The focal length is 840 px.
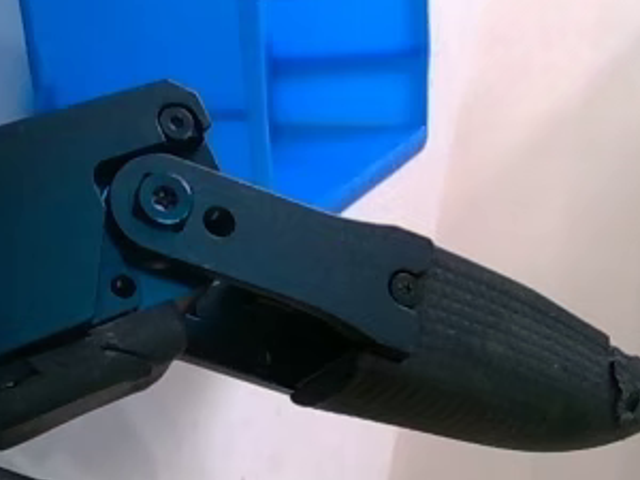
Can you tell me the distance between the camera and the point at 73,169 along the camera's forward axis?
0.261 ft

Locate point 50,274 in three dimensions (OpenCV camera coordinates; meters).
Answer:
(-0.025, 0.003, 0.076)

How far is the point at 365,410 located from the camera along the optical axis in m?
0.091

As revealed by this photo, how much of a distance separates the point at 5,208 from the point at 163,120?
0.063 ft

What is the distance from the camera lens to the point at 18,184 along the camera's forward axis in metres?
0.077

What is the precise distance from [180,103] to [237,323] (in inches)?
0.93

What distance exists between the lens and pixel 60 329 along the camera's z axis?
0.075 meters

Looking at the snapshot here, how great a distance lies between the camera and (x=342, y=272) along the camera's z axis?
8.5cm

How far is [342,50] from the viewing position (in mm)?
346

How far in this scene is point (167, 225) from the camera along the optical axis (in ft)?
0.258

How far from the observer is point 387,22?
342 mm

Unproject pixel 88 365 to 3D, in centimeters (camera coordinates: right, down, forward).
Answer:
(-2.2, 1.2, 7.7)

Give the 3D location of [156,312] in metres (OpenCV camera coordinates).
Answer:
(-0.016, 0.007, 0.080)

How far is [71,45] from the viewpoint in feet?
0.710
